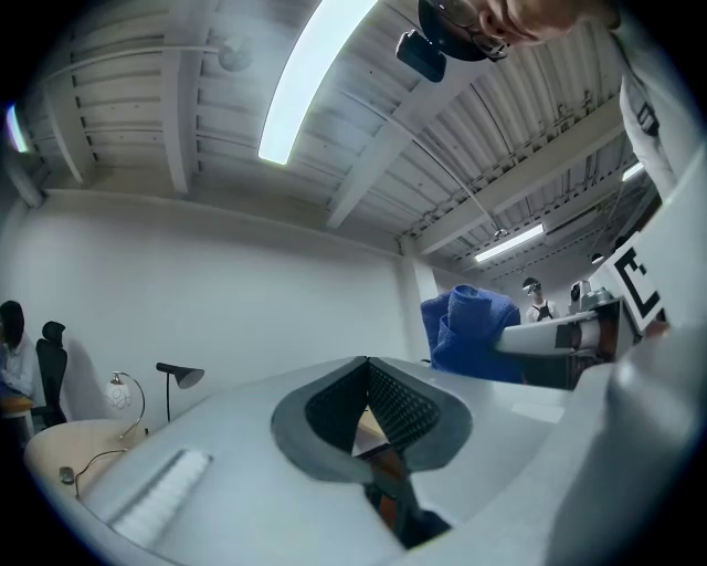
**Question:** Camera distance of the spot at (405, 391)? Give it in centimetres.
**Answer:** That's 7.2 centimetres.

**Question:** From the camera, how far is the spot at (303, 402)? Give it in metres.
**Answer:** 0.062 metres from the camera.

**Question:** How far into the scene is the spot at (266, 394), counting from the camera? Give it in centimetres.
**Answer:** 6.8 centimetres.

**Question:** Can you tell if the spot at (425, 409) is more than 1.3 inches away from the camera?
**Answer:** Yes.

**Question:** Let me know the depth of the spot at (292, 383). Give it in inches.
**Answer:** Roughly 3.1 inches.

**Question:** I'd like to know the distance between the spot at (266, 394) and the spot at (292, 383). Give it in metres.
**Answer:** About 0.014 metres, straight-line.

